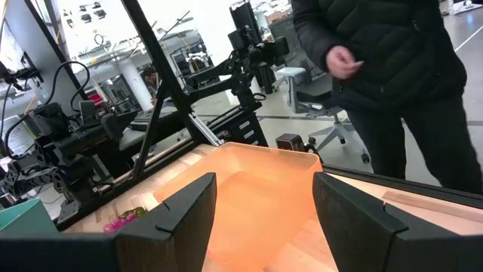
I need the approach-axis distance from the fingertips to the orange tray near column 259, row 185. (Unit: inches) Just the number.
11.3

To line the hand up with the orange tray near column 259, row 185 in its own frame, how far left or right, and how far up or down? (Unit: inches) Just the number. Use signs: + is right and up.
0.7, -6.8

